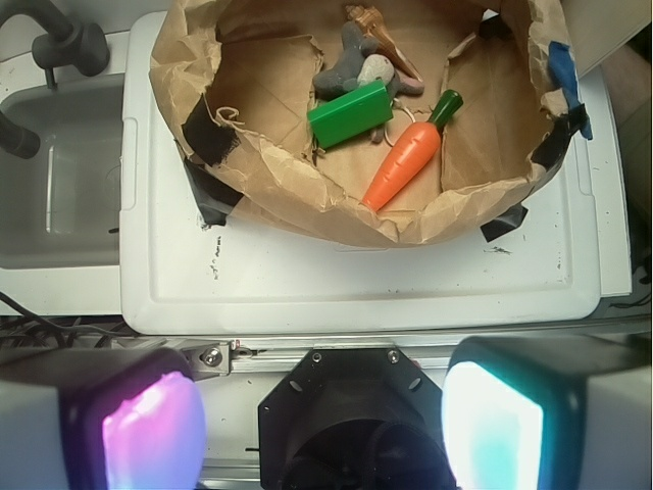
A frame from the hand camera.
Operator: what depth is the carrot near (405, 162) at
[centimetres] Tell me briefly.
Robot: Somewhere near 26.0 centimeters.
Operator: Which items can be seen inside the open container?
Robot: Toy carrot, green block, grey plush toy, seashell
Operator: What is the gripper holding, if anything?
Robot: Nothing
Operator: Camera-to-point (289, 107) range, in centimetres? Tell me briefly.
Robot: 28.5 centimeters, roughly.
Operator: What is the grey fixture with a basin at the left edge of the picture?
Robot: A sink
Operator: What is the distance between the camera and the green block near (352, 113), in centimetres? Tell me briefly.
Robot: Maybe 25.3 centimeters.
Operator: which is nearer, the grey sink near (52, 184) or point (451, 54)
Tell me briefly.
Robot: Point (451, 54) is in front.
